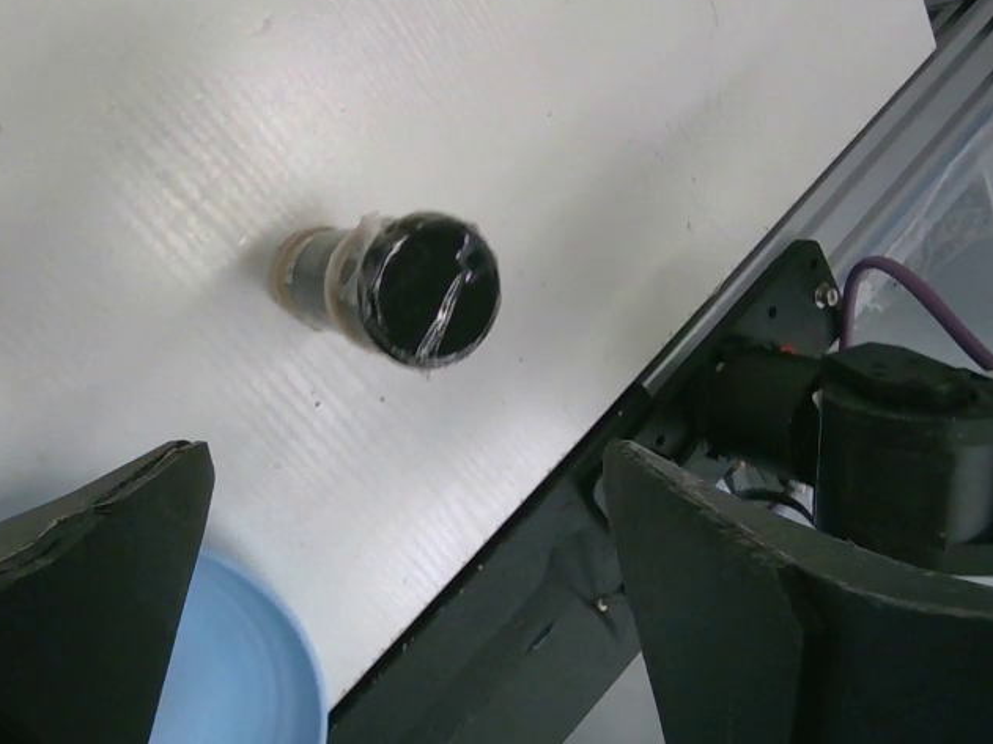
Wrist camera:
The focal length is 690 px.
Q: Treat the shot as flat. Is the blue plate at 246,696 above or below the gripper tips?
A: below
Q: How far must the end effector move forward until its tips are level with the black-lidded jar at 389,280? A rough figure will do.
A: around 5 cm
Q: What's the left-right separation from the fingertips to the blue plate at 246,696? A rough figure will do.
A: 7 cm left
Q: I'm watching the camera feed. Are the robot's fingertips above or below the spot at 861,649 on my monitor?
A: above
